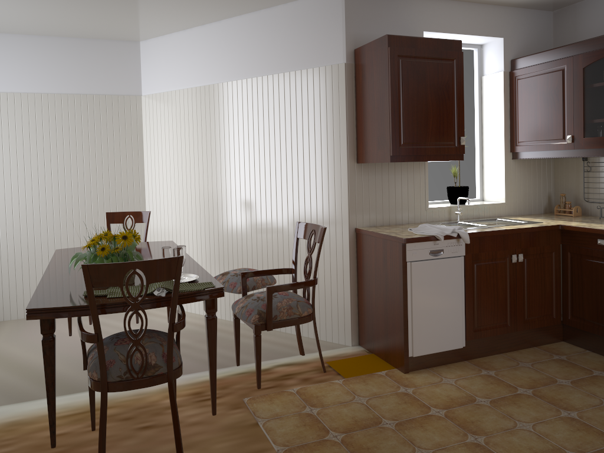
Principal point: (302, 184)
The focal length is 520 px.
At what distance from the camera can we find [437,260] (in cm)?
314

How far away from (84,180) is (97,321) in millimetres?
3176

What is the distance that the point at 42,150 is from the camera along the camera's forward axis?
14.9 ft

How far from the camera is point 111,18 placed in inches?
161

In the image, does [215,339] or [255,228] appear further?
[255,228]

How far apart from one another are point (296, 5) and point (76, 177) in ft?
8.16

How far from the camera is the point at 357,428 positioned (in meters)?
2.47

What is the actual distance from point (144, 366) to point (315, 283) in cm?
97

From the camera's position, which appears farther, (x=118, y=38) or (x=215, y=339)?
(x=118, y=38)

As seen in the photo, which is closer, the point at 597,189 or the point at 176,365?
the point at 176,365

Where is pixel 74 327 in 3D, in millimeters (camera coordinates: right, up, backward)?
(-1852, -1156, -4236)

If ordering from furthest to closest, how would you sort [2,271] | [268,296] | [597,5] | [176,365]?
[2,271] → [597,5] → [268,296] → [176,365]

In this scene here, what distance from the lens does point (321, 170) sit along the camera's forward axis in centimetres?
369

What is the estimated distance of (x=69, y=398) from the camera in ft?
9.52

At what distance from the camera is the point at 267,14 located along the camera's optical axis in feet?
12.9

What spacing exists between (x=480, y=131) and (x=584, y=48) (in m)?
1.03

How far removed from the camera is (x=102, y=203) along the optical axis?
187 inches

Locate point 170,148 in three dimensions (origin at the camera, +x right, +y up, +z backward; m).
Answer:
(-1.17, 0.32, -4.64)

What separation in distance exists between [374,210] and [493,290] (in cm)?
93

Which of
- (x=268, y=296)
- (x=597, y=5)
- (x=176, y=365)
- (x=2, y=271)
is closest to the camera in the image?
(x=176, y=365)

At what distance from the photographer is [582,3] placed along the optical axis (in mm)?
3964

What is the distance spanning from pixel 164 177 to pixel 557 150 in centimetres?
322

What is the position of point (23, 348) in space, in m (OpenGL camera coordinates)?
(-2.00, -1.18, -3.74)
